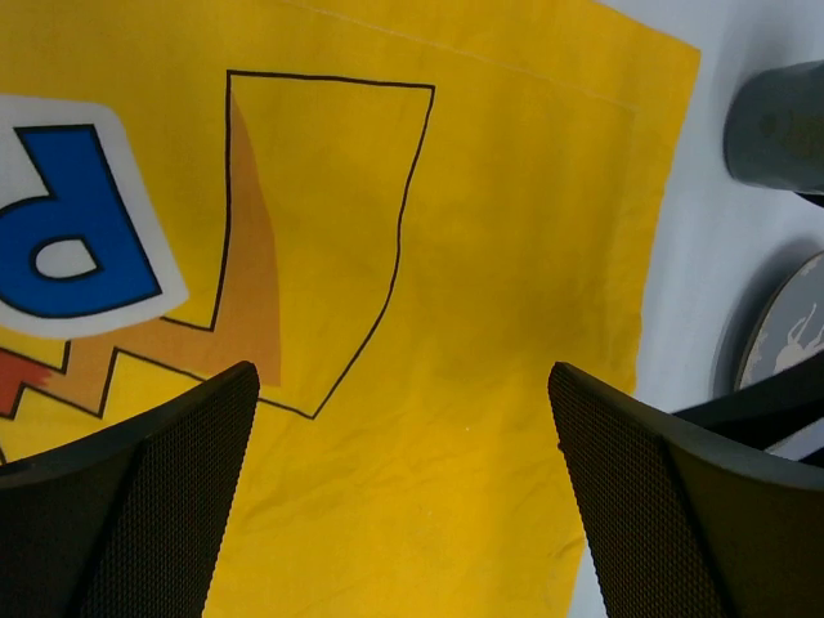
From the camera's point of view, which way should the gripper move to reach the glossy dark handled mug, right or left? right
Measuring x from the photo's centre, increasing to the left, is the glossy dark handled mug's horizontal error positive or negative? negative
